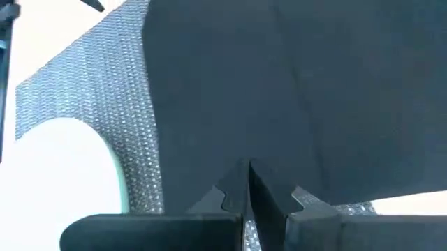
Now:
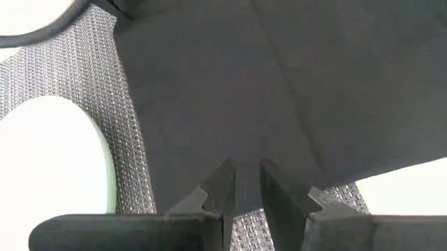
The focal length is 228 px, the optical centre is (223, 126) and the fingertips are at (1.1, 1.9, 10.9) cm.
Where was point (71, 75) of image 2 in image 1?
[83, 96]
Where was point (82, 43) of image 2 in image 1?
[93, 65]
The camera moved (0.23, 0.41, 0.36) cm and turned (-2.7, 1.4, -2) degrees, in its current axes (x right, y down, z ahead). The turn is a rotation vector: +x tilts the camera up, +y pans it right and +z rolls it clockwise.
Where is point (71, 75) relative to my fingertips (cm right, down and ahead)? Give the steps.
In image 1: (83, 96)
Lens distortion: small
Without the rotation = (83, 96) rotated by (2.7, -1.4, 2) degrees = (75, 79)
Shift in x = 75 - 71 = 4 px, too small to triangulate
Estimated depth ~ 26.1 cm
Right of the camera ~ -17.6 cm
Down from the camera ~ -6.0 cm
Offset = (right, down, depth) - fingertips = (-17.6, -6.0, 26.1) - (1.1, 1.9, 10.9) = (-18.7, -7.9, 15.2) cm
Between the fingers? no
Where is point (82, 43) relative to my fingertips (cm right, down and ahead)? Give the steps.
In image 1: (93, 65)
Lens distortion: small
Without the rotation = (93, 65) rotated by (2.7, -1.4, 2) degrees = (86, 48)
Shift in y = 48 - 43 = 5 px, too small to triangulate
Estimated depth ~ 26.7 cm
Right of the camera ~ -16.7 cm
Down from the camera ~ -9.9 cm
Offset = (right, down, depth) - fingertips = (-16.7, -9.9, 26.7) - (1.1, 1.9, 10.9) = (-17.8, -11.8, 15.8) cm
Between the fingers? no
